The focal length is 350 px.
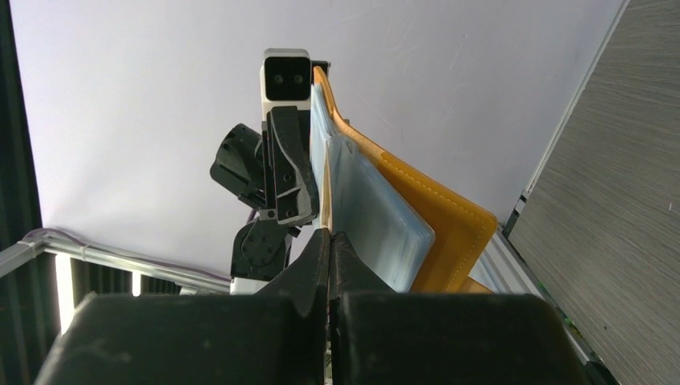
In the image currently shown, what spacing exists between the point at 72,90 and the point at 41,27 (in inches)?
4.15

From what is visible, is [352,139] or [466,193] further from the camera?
[466,193]

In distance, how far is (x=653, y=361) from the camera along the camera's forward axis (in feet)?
1.02

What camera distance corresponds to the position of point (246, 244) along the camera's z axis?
36.2 centimetres

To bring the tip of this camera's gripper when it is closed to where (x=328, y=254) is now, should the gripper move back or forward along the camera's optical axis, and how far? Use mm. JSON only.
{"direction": "back", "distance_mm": 36}

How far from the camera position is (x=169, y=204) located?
2.358 feet

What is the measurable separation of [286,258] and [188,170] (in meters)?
0.41

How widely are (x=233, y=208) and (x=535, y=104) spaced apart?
23.59 inches

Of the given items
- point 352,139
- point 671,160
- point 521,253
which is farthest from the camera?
point 521,253

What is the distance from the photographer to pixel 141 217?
737 millimetres

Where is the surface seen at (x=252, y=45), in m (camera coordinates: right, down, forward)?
(-0.140, -0.257, 0.586)

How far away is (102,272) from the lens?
2.93 meters

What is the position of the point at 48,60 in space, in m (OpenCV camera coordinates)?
(-0.513, -0.244, 0.613)

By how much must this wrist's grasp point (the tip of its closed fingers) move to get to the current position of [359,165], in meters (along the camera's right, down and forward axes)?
(0.014, -0.032, 0.004)

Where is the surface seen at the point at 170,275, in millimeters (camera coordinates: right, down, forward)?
(-366, 174, 764)

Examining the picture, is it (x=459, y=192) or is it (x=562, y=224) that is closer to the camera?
(x=562, y=224)

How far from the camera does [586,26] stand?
54.7cm

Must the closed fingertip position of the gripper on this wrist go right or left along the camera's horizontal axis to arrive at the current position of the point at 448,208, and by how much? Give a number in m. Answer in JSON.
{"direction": "right", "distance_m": 0.048}

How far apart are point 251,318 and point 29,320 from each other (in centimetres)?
307.3

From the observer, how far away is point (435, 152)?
64.6cm

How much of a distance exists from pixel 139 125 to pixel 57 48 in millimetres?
179

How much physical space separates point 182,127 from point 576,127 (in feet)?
2.15

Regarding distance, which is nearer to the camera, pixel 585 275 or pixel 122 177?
pixel 585 275

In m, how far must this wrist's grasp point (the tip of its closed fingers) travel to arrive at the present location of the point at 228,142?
0.25

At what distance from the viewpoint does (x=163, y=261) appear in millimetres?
779

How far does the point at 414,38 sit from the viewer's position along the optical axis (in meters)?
0.57

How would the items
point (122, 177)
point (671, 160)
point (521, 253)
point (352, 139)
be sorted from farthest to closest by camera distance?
point (122, 177)
point (521, 253)
point (671, 160)
point (352, 139)
